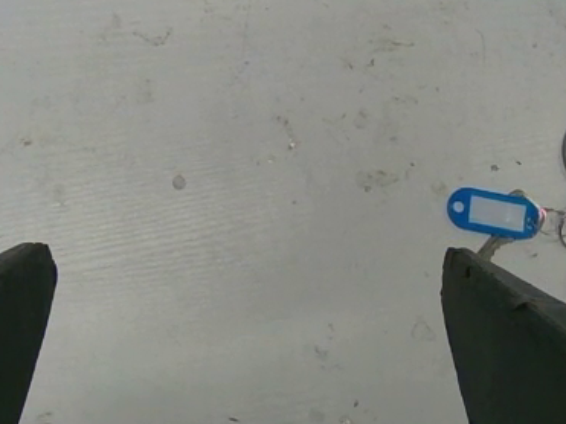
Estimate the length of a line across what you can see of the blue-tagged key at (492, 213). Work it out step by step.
Real size: about 5.2 cm
Edge pixels: (448, 205), (542, 222)
Size in the image = sqrt((542 - 448)^2 + (222 - 205)^2) = 96 px
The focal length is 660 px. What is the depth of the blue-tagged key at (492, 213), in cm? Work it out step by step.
Distance from the camera = focal length * real size / size in the image = 660 * 5.2 / 96 = 35.8 cm
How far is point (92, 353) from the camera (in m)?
0.31
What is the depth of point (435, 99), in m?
0.35
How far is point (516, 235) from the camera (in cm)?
34.5
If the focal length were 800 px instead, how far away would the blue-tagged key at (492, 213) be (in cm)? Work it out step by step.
Distance from the camera = focal length * real size / size in the image = 800 * 5.2 / 96 = 43.3 cm
